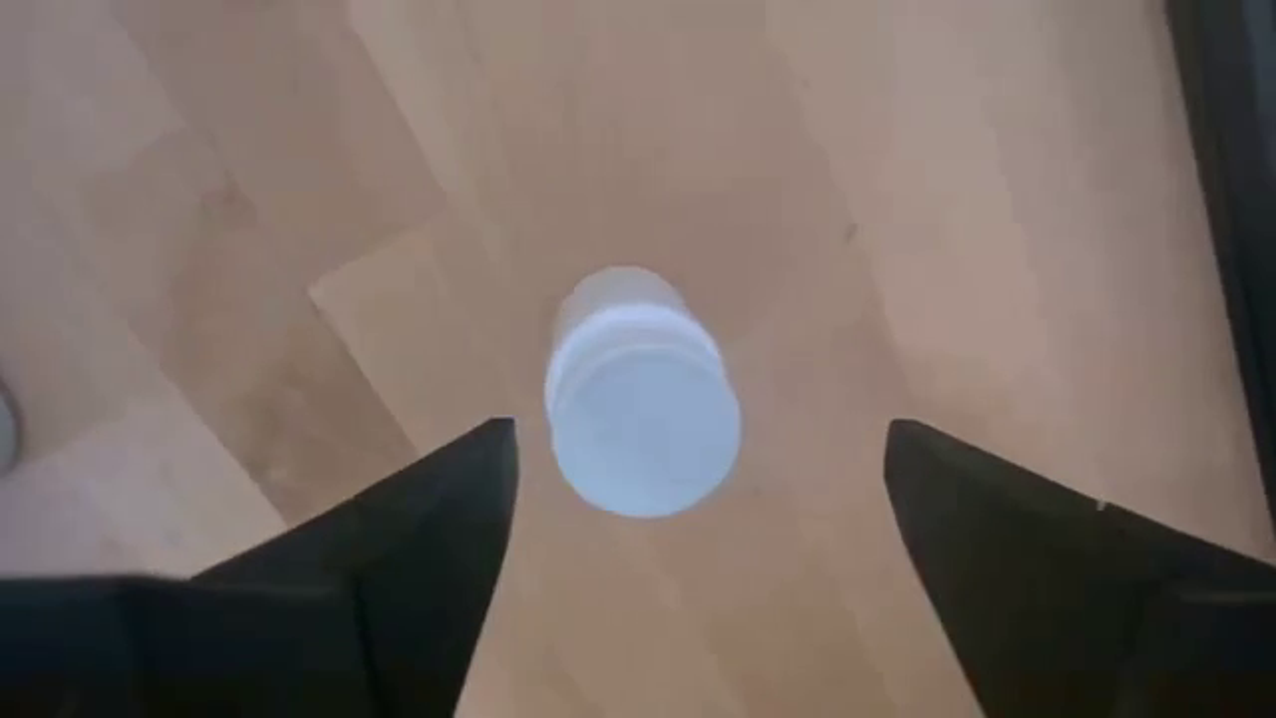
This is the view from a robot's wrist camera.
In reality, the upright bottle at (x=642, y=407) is 3.5 cm wide.
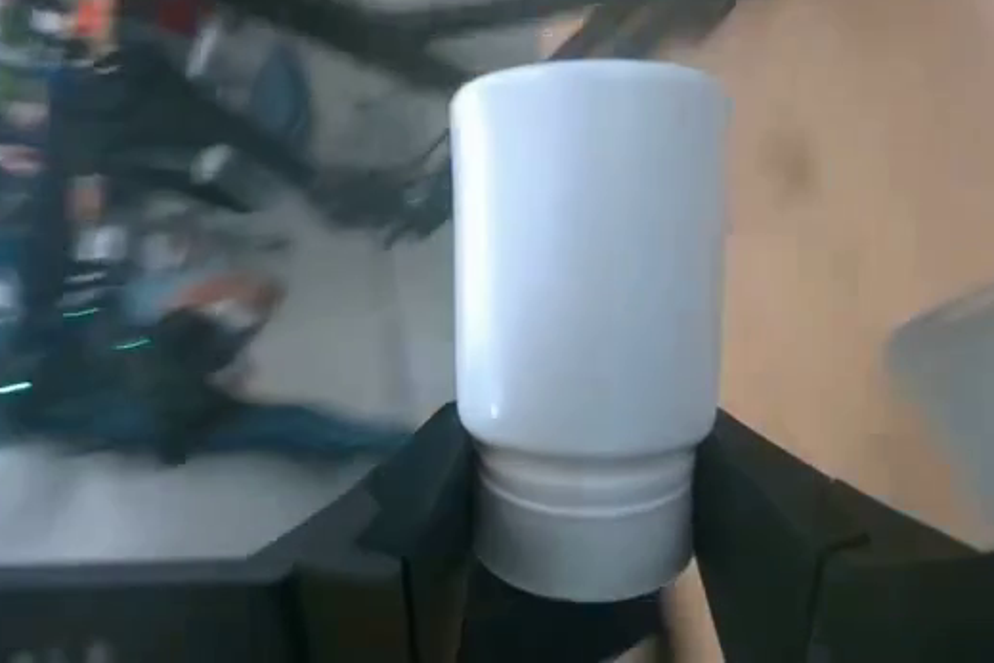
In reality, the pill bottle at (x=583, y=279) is 3.6 cm wide.
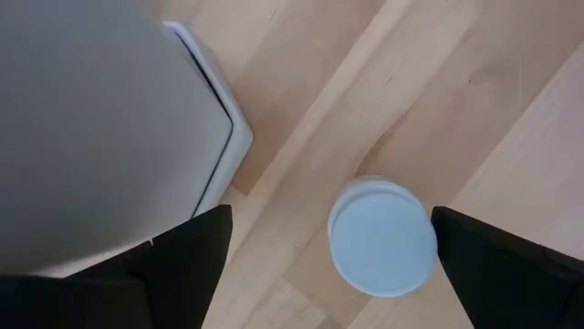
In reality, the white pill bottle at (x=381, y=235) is 3.6 cm wide.
